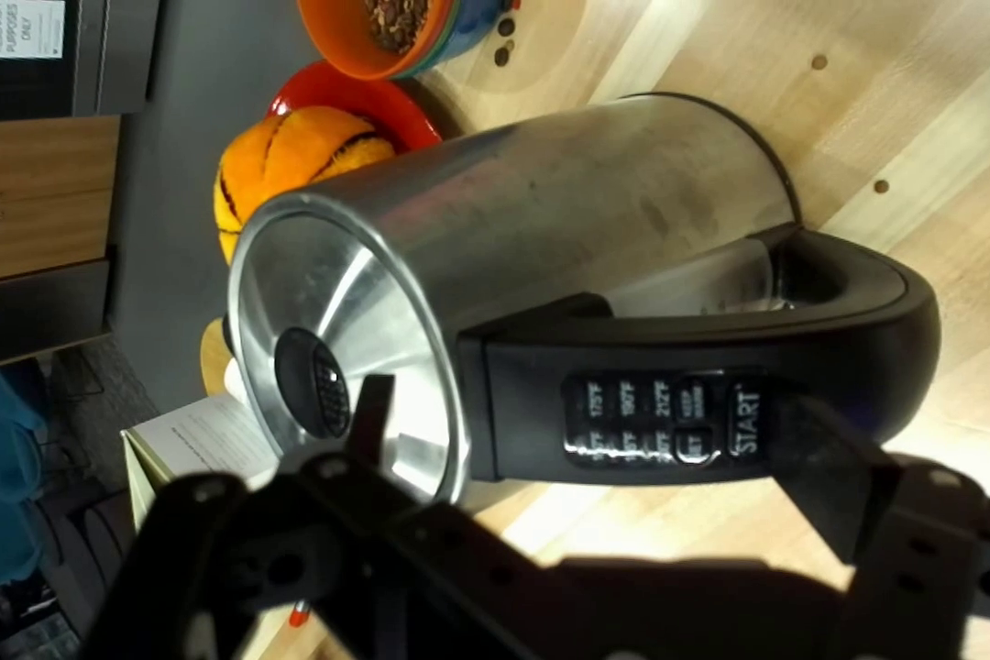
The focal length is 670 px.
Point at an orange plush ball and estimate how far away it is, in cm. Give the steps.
Location: (306, 145)
Endpoints: (214, 211), (359, 117)
Apparent size = sqrt((359 - 214)^2 + (211 - 117)^2) = 173 px
Physical size: about 11.7 cm
Distance = focal length * physical size / apparent size = 670 * 11.7 / 173 = 45.3 cm
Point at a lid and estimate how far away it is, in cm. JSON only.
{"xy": [331, 314], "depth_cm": 20.4}
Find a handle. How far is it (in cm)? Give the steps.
Location: (611, 400)
Endpoints: (471, 440), (935, 303)
Apparent size = sqrt((935 - 471)^2 + (440 - 303)^2) = 484 px
Physical size: about 13.2 cm
Distance = focal length * physical size / apparent size = 670 * 13.2 / 484 = 18.3 cm
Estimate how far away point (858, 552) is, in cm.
12.6
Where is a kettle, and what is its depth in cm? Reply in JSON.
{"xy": [566, 267], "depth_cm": 20.4}
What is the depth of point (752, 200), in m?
0.283
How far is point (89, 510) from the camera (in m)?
3.956
